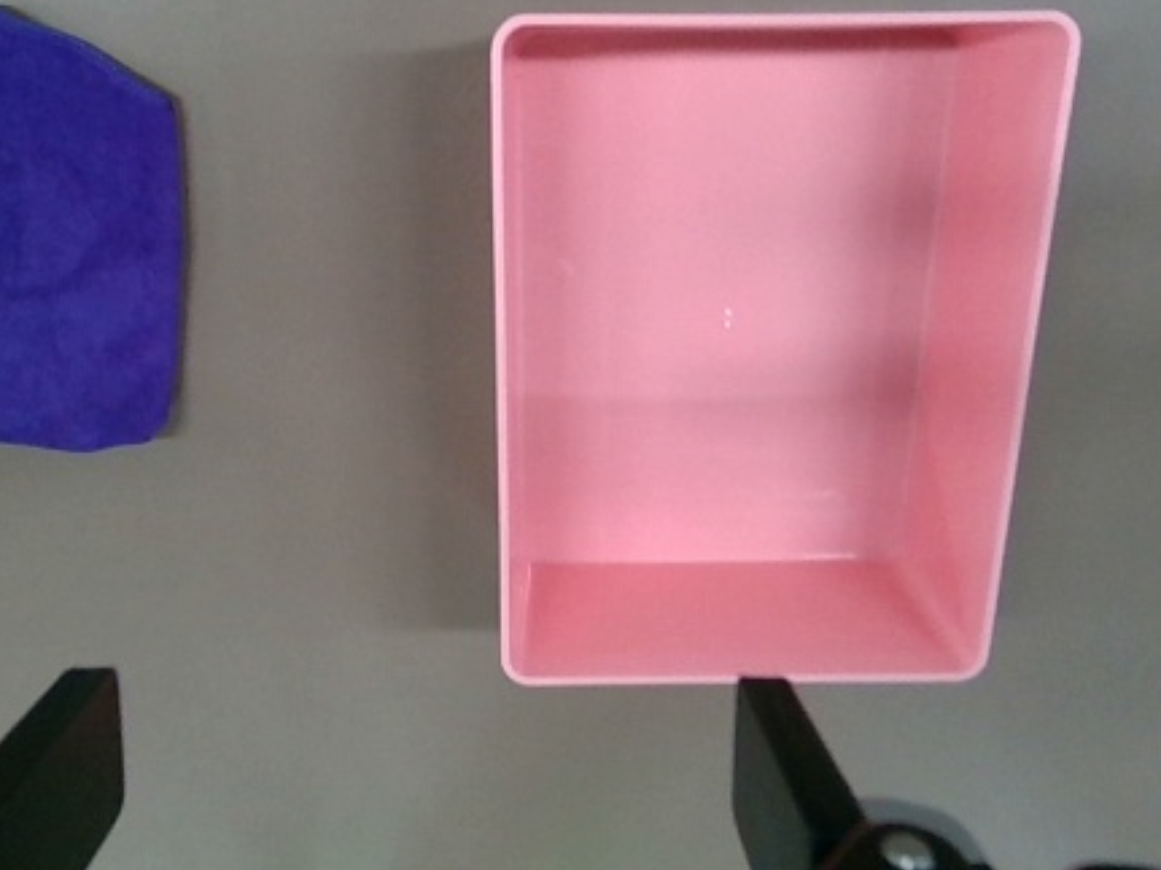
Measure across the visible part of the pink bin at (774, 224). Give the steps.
Actual span: about 25.8 cm
Edge pixels: (500, 350), (1031, 346)
Apparent span = sqrt((1031 - 500)^2 + (350 - 346)^2) = 531 px
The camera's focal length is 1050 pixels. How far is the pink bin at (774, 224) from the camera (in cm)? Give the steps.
Depth = focal length * actual span / apparent span = 1050 * 25.8 / 531 = 51.0 cm
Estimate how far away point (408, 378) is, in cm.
57.7
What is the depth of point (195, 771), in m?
0.66
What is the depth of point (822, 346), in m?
0.57
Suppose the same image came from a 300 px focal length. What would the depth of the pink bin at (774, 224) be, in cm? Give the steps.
Depth = focal length * actual span / apparent span = 300 * 25.8 / 531 = 14.6 cm
